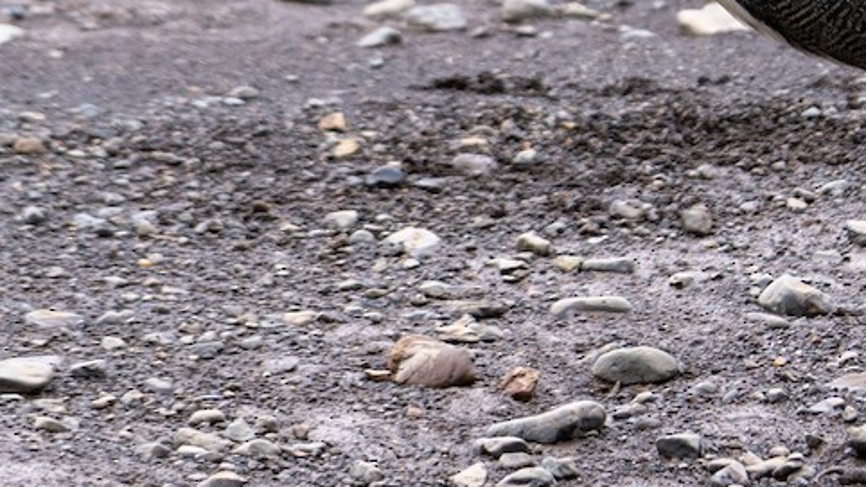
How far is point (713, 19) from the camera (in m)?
9.266
